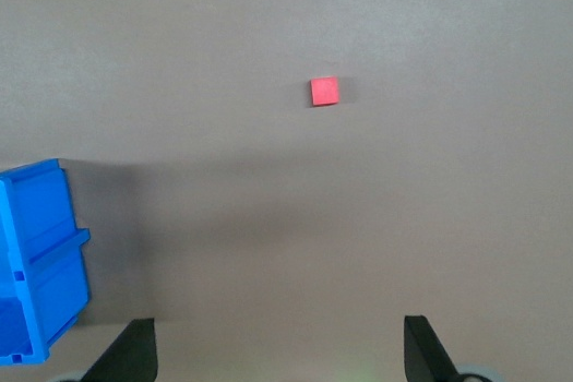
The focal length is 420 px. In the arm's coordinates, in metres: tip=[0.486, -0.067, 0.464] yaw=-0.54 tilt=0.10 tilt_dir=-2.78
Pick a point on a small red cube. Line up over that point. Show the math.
Small red cube: pixel (325, 90)
Spot straight below the gripper: (317, 148)
Error right in the picture ~ 0.013 m
Error up in the picture ~ 0.086 m
Picture right, in the arm's axes = (cos(yaw), sin(yaw)) = (cos(-0.54), sin(-0.54)) = (0.858, -0.514)
Picture up, in the arm's axes = (-sin(yaw), cos(yaw)) = (0.514, 0.858)
Move = error right * picture right + error up * picture up = 0.013 * (0.858, -0.514) + 0.086 * (0.514, 0.858) = (0.055, 0.067) m
Target = tip + move = (0.486, -0.067) + (0.055, 0.067) = (0.541, 0.000) m
Length of the move = sqrt(0.055**2 + 0.067**2) = 0.087 m
Lined up before the move (within 0.02 m)? 0.087 >= 0.02, so no
